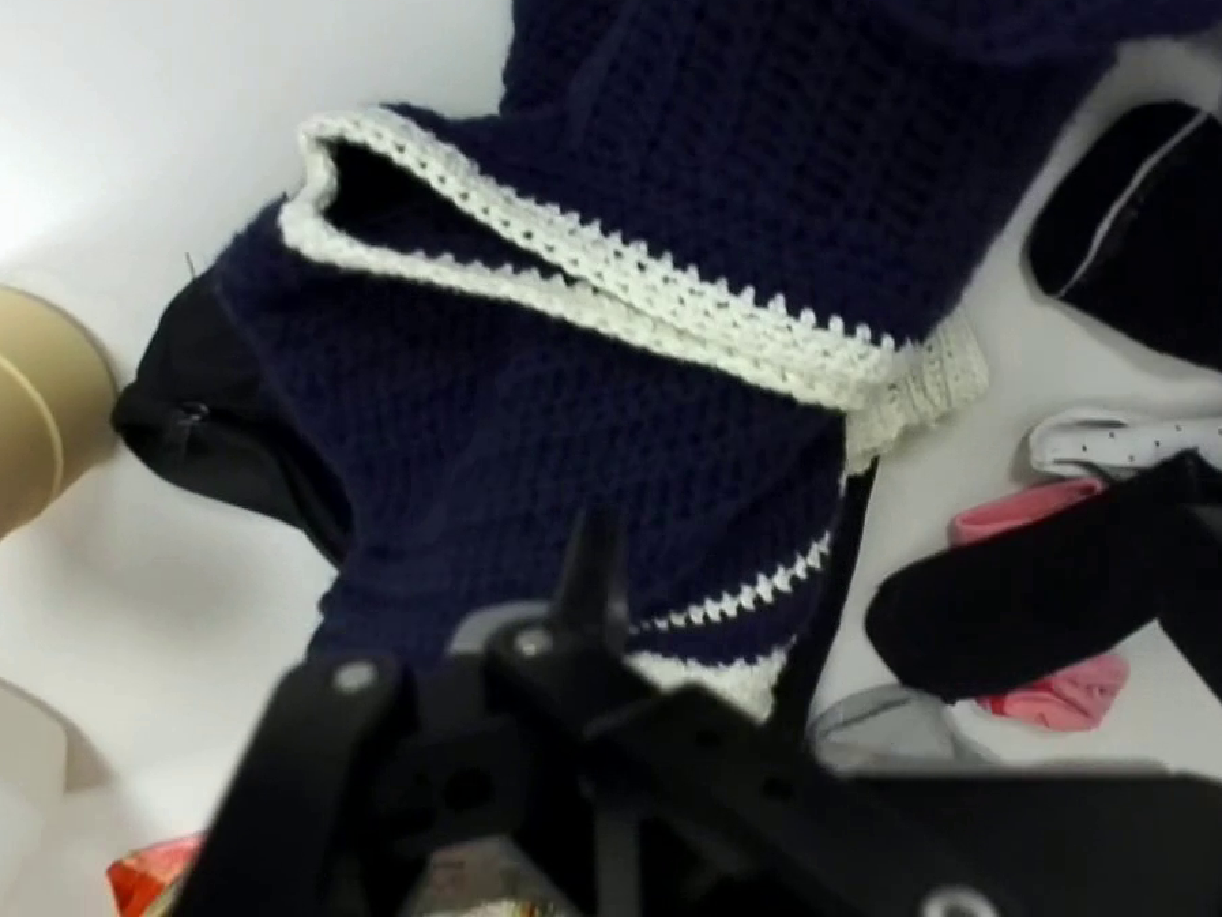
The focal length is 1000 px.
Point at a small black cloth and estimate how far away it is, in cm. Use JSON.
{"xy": [1006, 608], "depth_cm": 44.8}
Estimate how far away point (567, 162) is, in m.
0.289
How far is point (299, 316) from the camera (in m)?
0.310
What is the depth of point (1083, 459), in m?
0.428
